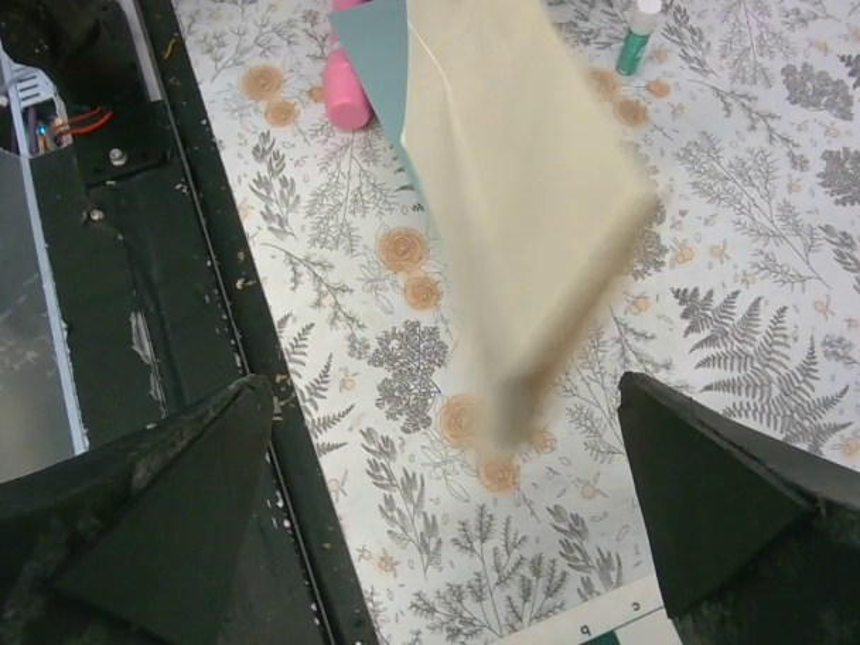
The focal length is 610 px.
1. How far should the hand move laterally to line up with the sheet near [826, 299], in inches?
11.7 inches to the right to line up with the sheet near [826, 299].
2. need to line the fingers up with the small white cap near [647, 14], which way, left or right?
Right, as far as I can tell.
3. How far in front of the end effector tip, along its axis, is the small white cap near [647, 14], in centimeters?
40.5 centimeters ahead.
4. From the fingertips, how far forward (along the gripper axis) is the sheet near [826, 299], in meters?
That'd be 0.232 meters.
